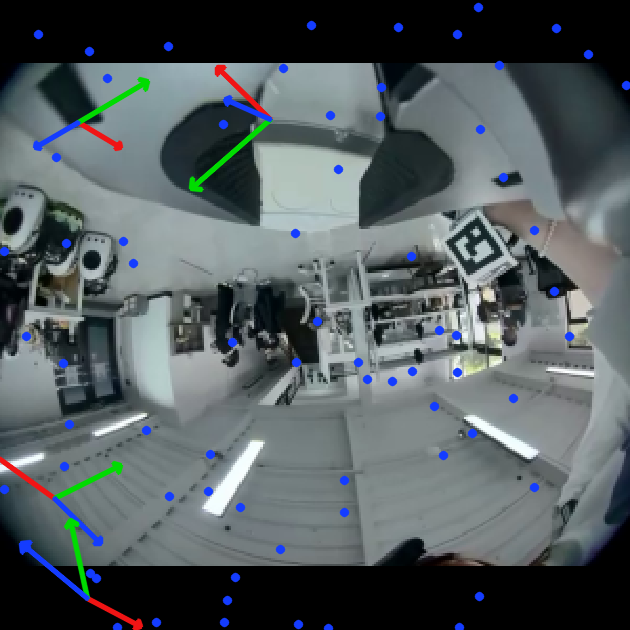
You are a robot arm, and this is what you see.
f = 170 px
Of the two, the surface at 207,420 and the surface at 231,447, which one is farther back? surface at 207,420
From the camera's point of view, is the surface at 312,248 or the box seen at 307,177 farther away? surface at 312,248
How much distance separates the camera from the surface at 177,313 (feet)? 9.1
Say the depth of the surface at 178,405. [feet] 8.7
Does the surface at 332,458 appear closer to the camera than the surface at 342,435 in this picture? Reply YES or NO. YES.
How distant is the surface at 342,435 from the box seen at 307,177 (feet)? 10.9
